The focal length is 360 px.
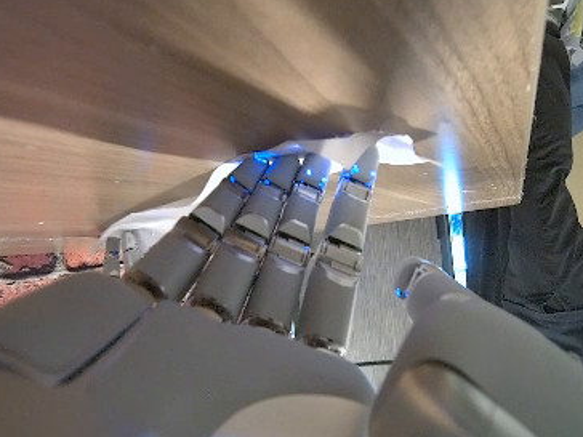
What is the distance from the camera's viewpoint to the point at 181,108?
11.4 centimetres

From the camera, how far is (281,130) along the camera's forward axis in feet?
0.46

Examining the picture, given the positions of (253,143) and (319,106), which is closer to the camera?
(319,106)

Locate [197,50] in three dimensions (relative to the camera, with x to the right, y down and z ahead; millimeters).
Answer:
(-22, -36, 86)

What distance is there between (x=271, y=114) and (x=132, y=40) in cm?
5.3

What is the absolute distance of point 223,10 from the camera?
0.07 meters

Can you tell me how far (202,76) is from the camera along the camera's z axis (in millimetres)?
97

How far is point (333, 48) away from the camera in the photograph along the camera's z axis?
3.62 inches

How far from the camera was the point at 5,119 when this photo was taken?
109 mm

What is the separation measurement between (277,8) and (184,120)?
6.0 centimetres

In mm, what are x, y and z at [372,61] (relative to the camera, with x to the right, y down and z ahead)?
(22, -39, 99)

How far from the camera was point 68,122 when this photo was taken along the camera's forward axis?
0.381 ft

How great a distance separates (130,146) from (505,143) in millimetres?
196

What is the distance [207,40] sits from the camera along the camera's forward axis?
0.08 m

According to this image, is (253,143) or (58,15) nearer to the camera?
(58,15)

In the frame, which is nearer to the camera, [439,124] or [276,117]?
[276,117]

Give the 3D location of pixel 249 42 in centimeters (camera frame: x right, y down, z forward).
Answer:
(-1.0, -3.8, 8.6)

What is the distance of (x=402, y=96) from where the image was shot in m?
0.12

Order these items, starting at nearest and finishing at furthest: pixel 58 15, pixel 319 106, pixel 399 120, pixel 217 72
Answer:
pixel 58 15
pixel 217 72
pixel 319 106
pixel 399 120

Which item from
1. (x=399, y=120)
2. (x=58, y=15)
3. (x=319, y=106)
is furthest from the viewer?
(x=399, y=120)

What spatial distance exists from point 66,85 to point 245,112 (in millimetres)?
51

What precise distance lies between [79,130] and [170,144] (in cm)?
3.1

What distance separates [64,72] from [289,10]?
0.06 m
